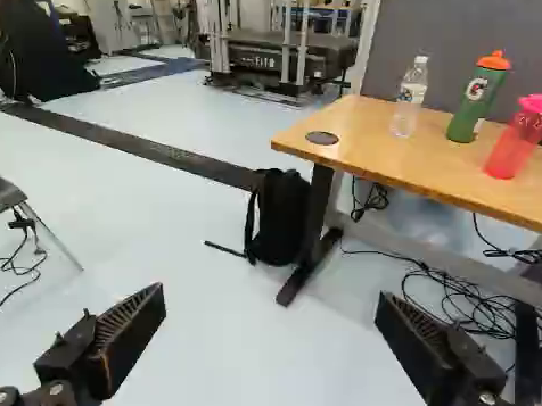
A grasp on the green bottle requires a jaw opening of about seven centimetres.
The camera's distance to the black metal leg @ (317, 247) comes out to one hundred eighteen centimetres.
